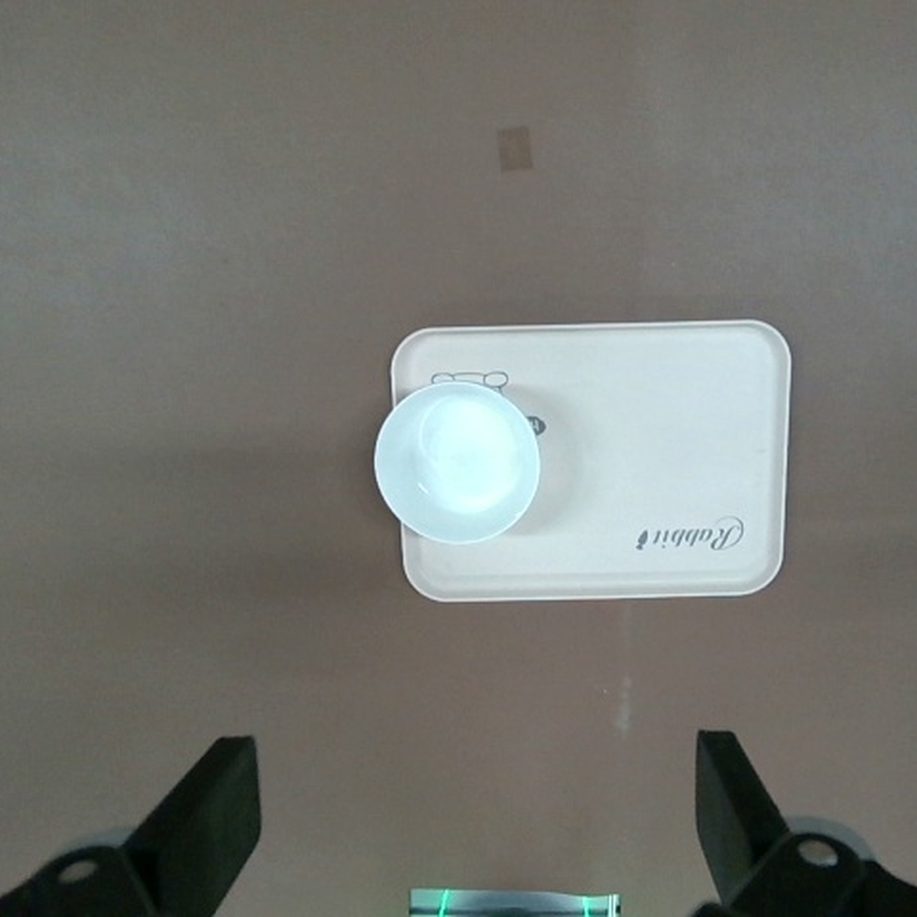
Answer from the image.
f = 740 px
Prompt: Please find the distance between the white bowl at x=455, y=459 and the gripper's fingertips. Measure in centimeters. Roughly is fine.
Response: 42 centimeters

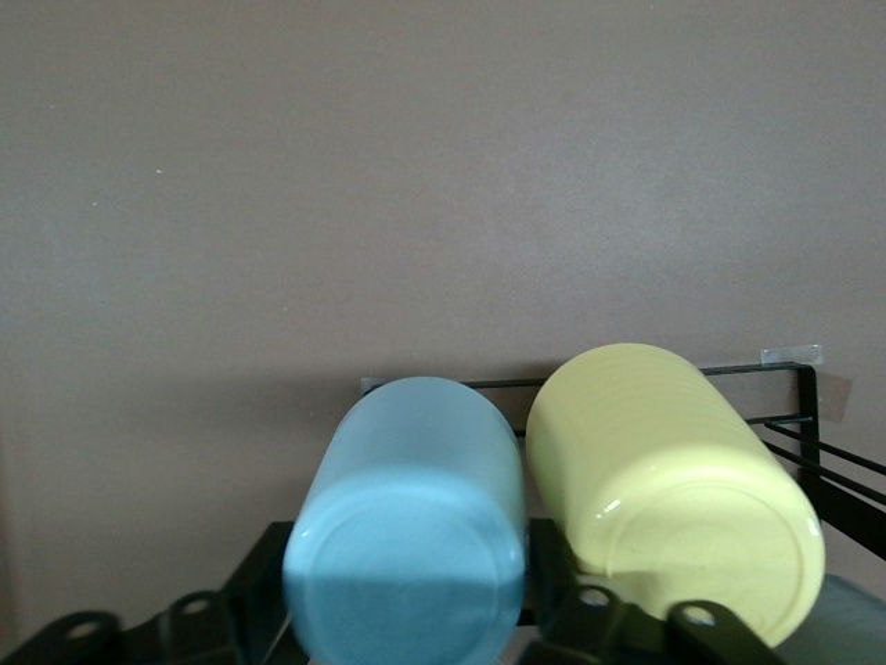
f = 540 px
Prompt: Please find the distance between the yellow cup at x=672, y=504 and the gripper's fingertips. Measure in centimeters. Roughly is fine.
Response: 8 centimeters

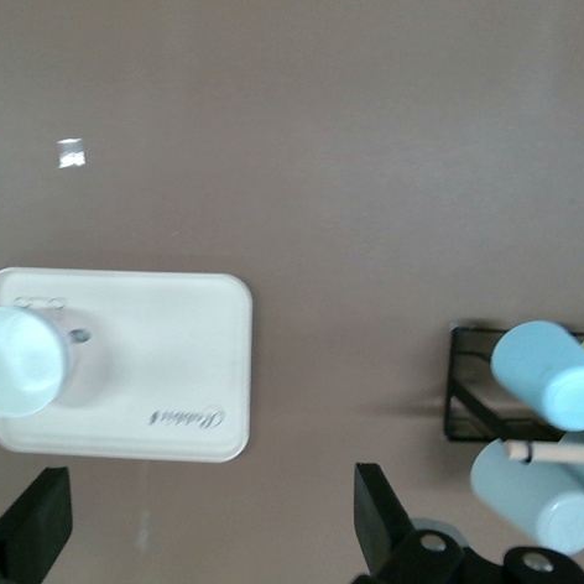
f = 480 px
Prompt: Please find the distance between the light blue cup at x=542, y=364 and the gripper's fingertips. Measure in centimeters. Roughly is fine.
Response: 35 centimeters

